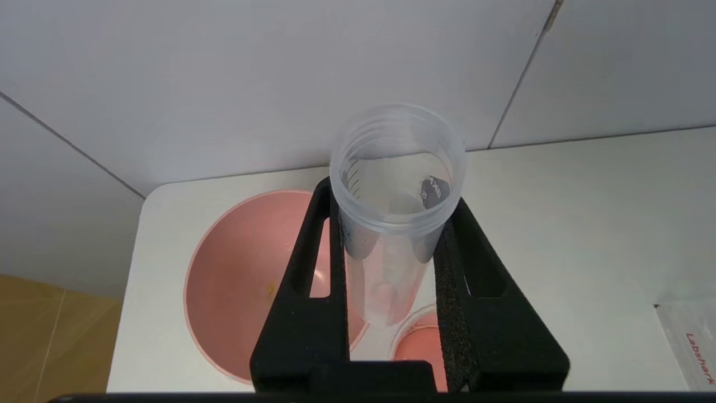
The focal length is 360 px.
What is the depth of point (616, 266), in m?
0.335
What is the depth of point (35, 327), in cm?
111.5
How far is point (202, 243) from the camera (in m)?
0.291
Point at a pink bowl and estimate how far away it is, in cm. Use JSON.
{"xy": [242, 253], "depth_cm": 32.9}
